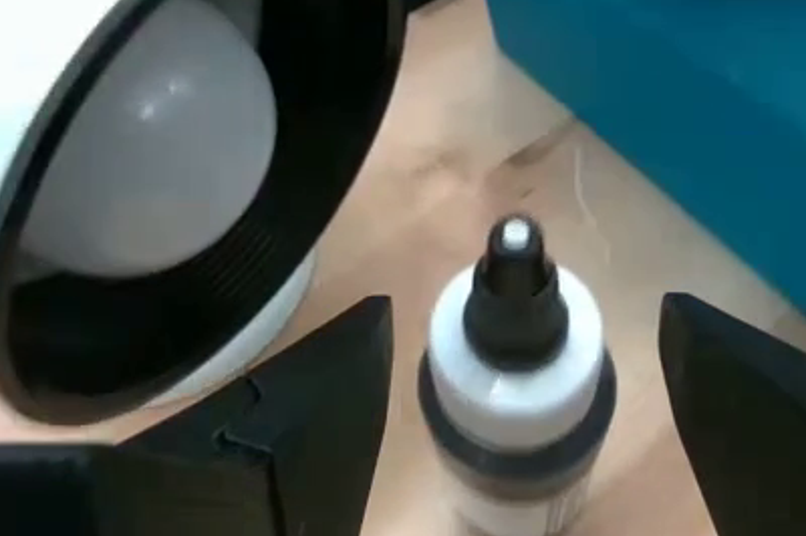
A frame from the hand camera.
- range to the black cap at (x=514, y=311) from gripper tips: 3.1 centimeters
